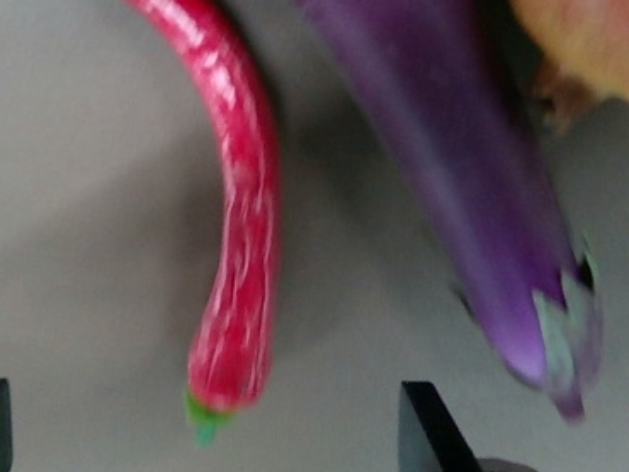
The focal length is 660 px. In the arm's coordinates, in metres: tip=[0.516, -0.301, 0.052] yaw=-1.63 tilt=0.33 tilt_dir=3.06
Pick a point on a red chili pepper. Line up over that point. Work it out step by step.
Red chili pepper: pixel (230, 350)
Going straight down, the gripper lands at: (215, 295)
Error right in the picture: about 0.004 m
Error up in the picture: about -0.020 m
Picture right, in the arm's axes = (cos(yaw), sin(yaw)) = (cos(-1.63), sin(-1.63)) = (-0.059, -0.998)
Picture up, in the arm's axes = (-sin(yaw), cos(yaw)) = (0.998, -0.059)
Move = error right * picture right + error up * picture up = 0.004 * (-0.059, -0.998) + (-0.020) * (0.998, -0.059) = (-0.020, -0.003) m
Target = tip + move = (0.516, -0.301) + (-0.020, -0.003) = (0.496, -0.304) m
Distance to move = sqrt((-0.020)^2 + (-0.003)^2) = 0.02022 m
Lined up before moving (within 0.02 m)? 0.02022 >= 0.02, so no
